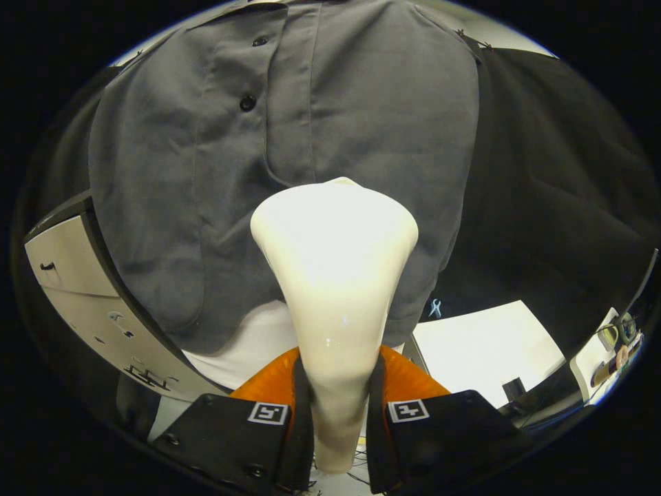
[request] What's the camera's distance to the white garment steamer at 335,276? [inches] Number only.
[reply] 4.4
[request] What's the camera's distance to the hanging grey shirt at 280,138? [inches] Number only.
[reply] 5.7
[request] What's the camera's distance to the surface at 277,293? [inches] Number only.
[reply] 7.8
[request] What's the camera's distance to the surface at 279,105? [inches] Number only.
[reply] 5.3
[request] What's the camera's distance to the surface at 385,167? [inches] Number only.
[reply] 6.2
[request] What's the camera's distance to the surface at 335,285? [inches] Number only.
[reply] 4.4
